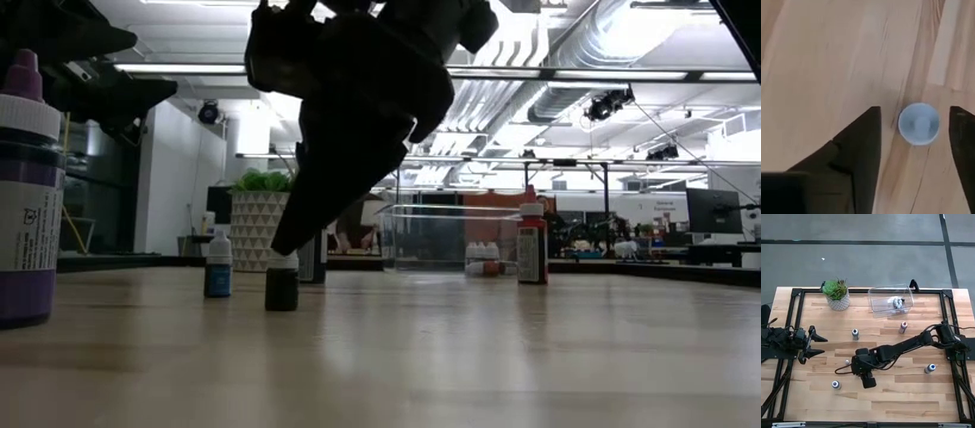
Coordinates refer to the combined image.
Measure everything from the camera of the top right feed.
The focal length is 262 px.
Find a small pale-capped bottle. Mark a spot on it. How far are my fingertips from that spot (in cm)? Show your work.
Where the fingertips would meet: pixel (916, 116), depth ≈ 10.9 cm
Small pale-capped bottle: pixel (918, 123), depth ≈ 10.5 cm
Forward = object depth - fingertip depth = 10.5 - 10.9 = -0.4 cm
Right of the fingertips ≈ 0.1 cm
Down from the fingertips ≈ 0.2 cm
Straight-line distance = sqrt(forward^2 + right^2 + down^2) = sqrt((-0.4)^2 + 0.1^2 + 0.2^2) = 0.5 cm
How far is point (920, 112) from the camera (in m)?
0.108
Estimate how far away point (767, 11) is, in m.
0.156
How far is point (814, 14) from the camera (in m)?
0.155
